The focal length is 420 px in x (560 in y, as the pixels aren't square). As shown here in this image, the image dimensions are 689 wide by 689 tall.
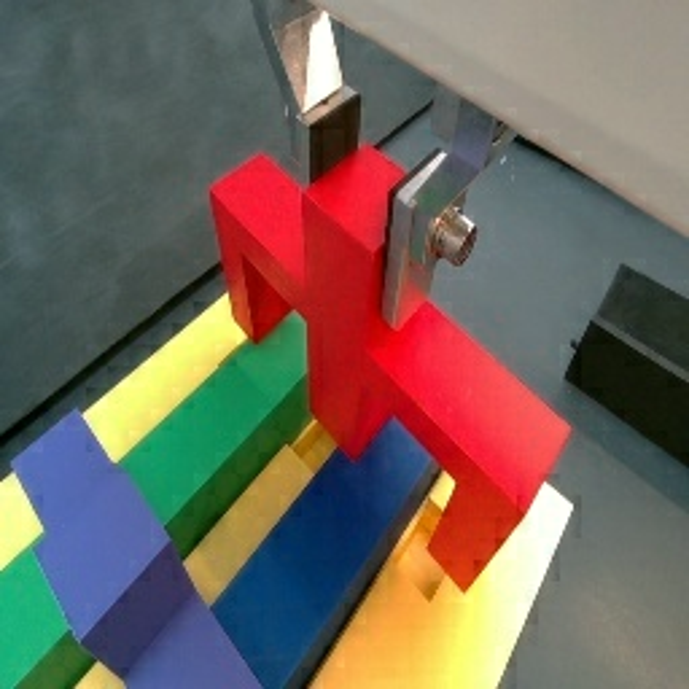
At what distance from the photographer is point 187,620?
14.9cm

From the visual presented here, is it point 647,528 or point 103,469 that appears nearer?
point 103,469

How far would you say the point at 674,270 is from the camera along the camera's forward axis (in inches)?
15.50

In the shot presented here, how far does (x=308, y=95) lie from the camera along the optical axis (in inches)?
4.84

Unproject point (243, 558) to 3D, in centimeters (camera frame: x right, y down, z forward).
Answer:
(-4.5, 7.6, 20.2)

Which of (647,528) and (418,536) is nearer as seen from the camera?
(418,536)

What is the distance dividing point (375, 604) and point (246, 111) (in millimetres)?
350

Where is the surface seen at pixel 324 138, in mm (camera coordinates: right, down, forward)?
(-4, -48, 129)

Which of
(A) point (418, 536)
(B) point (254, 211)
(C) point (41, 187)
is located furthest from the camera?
(C) point (41, 187)

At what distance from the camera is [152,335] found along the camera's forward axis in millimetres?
351

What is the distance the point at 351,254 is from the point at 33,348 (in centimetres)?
28.9

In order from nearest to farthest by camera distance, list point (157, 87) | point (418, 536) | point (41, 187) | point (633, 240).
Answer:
point (418, 536)
point (41, 187)
point (157, 87)
point (633, 240)

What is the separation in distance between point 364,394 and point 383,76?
1.410ft

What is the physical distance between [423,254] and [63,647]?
17.7 centimetres

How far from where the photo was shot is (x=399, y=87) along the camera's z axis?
52.1cm

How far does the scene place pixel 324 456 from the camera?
259mm

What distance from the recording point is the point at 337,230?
12.6 cm

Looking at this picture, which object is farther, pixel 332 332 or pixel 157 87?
pixel 157 87

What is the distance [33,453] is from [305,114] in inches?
6.33

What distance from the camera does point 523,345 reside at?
1.130 feet

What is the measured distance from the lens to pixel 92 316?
0.33 metres

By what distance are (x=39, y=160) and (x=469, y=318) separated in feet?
1.15

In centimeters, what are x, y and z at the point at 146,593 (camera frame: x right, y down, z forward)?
(-6.0, 5.8, 13.1)
